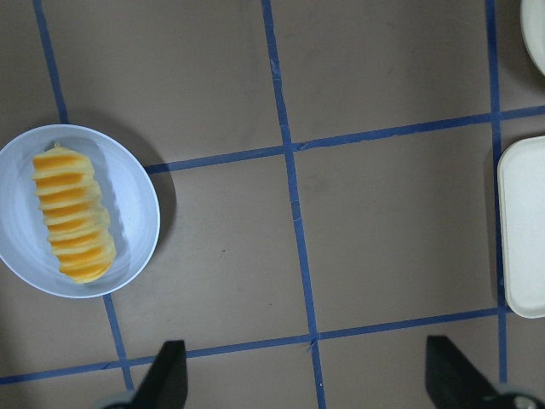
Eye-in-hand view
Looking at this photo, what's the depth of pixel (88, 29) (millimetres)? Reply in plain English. Roughly 425 millimeters.
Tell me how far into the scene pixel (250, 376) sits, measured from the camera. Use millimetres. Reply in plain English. 512 millimeters.
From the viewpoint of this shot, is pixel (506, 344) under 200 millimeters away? No.
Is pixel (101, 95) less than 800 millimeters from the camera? Yes.
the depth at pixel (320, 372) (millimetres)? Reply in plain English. 512 millimeters or so.
